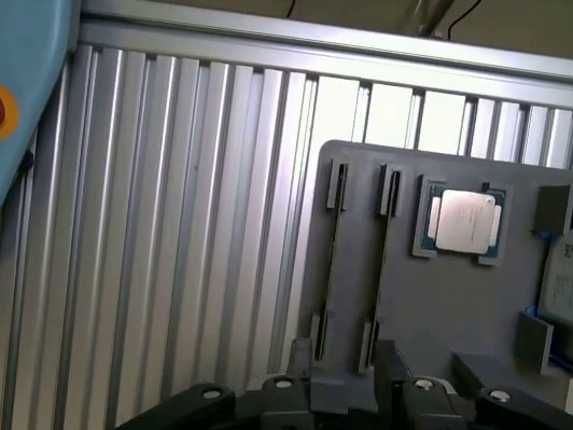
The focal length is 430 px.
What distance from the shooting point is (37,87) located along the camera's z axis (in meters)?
0.283

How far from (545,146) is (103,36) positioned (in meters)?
0.339

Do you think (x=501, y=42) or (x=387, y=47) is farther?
(x=501, y=42)

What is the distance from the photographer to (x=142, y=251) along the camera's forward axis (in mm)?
322

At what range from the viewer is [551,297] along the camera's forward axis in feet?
0.916

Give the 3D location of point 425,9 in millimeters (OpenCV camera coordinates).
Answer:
(382, -562, 1150)

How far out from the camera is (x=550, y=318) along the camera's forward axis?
0.278 meters

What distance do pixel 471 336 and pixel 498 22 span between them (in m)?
1.136

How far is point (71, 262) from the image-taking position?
327 millimetres

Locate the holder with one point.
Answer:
(439, 321)

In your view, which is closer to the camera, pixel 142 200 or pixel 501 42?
pixel 142 200

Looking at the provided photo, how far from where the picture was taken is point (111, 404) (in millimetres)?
325

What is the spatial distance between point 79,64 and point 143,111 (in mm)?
58

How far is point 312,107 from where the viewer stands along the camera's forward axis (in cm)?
31.9

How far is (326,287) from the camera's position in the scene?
0.307 meters

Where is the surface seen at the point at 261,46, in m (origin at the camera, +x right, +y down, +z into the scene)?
(-0.018, -0.124, 0.318)

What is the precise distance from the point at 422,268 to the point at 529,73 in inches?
6.56

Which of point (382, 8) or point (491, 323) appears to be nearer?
point (491, 323)
